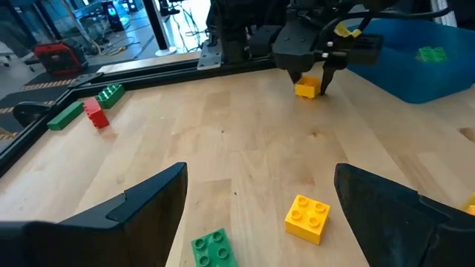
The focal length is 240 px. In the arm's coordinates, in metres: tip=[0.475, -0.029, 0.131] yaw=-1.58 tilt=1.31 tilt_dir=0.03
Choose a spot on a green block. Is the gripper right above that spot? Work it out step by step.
Green block: at (214, 248)
Going straight down, the gripper lands: below the image
Gap right in the image ≈ -0.048 m
Gap up in the image ≈ 0.033 m
Image right, in the arm's axes = (cos(yaw), sin(yaw)) = (cos(-1.58), sin(-1.58)) = (-0.009, -1.000)
Image up, in the arm's axes = (-sin(yaw), cos(yaw)) = (1.000, -0.009)
Move = gap right * image right + gap up * image up = -0.048 * (-0.009, -1.000) + 0.033 * (1.000, -0.009) = (0.033, 0.048) m
Target = tip + move = (0.475, -0.029) + (0.033, 0.048) = (0.508, 0.019) m
Length of the move = sqrt(0.033^2 + 0.048^2) = 0.058 m
Lined up (within 0.02 m)? 0.058 >= 0.02, so no
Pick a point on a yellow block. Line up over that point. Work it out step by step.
Yellow block: at (306, 217)
Going straight down, the gripper lands: below the image
Gap right in the image ≈ 0.034 m
Gap up in the image ≈ 0.054 m
Image right, in the arm's axes = (cos(yaw), sin(yaw)) = (cos(-1.58), sin(-1.58)) = (-0.009, -1.000)
Image up, in the arm's axes = (-sin(yaw), cos(yaw)) = (1.000, -0.009)
Move = gap right * image right + gap up * image up = 0.034 * (-0.009, -1.000) + 0.054 * (1.000, -0.009) = (0.054, -0.034) m
Target = tip + move = (0.475, -0.029) + (0.054, -0.034) = (0.529, -0.063) m
Length of the move = sqrt(0.054^2 + (-0.034)^2) = 0.064 m
Already lined up (within 0.02 m)? 0.064 >= 0.02, so no
